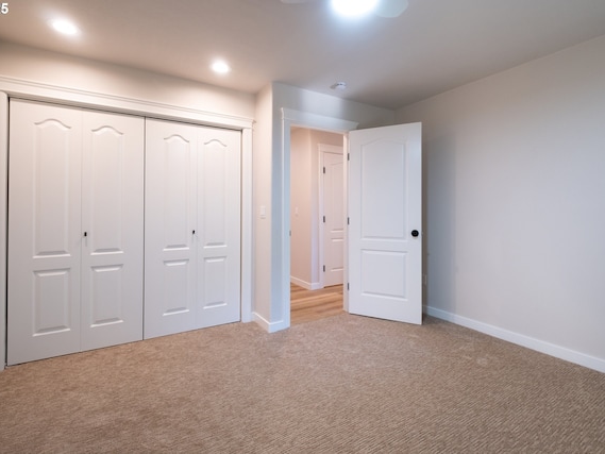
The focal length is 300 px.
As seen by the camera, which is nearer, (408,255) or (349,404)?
(349,404)

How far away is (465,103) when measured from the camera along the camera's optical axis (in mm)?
3127

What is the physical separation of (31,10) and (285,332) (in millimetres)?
3056

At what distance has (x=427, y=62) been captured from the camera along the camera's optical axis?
2.62m

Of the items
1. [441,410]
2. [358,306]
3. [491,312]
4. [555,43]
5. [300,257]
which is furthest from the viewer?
[300,257]

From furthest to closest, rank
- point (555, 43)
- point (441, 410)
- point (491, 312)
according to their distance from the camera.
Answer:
point (491, 312) → point (555, 43) → point (441, 410)

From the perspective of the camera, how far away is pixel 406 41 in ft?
7.52

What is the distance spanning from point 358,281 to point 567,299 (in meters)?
1.80

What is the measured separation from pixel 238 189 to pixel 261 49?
1352 millimetres

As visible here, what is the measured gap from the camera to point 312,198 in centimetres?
479

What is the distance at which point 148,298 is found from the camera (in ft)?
9.22

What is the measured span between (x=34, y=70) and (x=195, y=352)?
2.54 metres

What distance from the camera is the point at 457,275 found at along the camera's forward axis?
3247mm

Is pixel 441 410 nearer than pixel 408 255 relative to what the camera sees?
Yes

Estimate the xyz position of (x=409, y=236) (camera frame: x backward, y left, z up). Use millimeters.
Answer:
(-3201, -1127, -102)

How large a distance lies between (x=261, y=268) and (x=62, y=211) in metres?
1.77

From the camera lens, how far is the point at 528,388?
2.03m

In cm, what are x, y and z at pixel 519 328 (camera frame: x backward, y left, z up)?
(-275, -195, -91)

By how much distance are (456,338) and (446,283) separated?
682mm

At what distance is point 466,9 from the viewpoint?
1.92m

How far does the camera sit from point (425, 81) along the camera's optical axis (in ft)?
9.89

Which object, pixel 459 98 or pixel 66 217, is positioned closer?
pixel 66 217

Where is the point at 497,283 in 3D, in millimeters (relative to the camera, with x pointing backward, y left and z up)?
(-2913, -1853, -538)
